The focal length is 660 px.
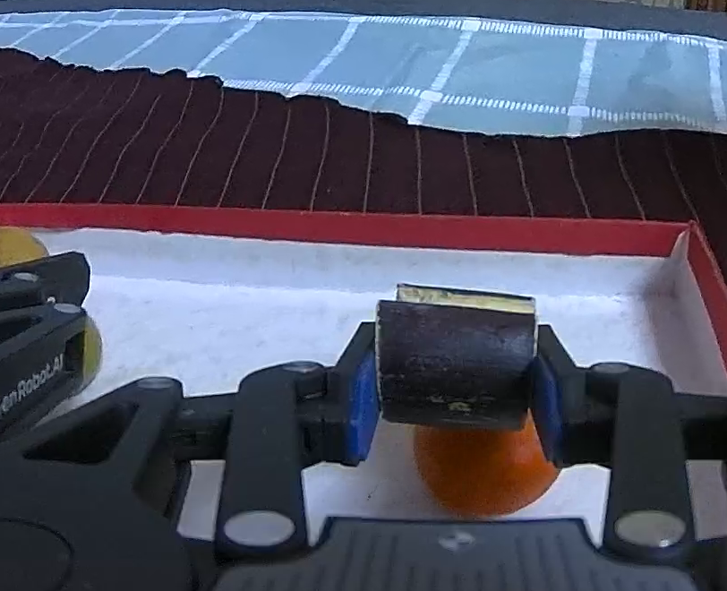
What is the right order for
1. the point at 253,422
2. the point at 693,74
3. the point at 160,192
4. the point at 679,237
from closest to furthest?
1. the point at 253,422
2. the point at 679,237
3. the point at 160,192
4. the point at 693,74

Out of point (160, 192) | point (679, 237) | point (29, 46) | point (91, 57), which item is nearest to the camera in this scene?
point (679, 237)

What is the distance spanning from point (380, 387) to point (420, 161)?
0.711 ft

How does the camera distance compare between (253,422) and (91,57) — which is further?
(91,57)

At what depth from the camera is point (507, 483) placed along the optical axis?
16.8cm

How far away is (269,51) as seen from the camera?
0.46 meters

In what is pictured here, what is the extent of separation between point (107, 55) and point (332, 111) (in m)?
0.25

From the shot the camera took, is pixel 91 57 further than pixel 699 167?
Yes

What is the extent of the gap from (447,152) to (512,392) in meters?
0.23

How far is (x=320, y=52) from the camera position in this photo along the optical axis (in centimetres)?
44.9

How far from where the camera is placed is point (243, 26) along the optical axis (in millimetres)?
501

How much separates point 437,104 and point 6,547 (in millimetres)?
362

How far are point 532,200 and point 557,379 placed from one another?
0.662ft

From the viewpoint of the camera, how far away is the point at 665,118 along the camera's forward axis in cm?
34.8

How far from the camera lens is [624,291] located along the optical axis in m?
0.24

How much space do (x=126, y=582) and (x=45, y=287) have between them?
0.14 metres

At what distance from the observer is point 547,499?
185 millimetres

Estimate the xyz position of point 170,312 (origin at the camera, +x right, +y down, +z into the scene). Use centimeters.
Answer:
(-7.7, 0.9, 26.2)

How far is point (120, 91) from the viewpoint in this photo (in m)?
0.43

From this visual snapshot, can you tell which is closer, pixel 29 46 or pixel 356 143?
pixel 356 143

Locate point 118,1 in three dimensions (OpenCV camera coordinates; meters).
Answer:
(-0.267, -0.294, 0.622)

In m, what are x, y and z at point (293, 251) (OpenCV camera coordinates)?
(-0.027, -0.016, 0.255)

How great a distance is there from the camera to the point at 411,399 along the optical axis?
0.426 feet
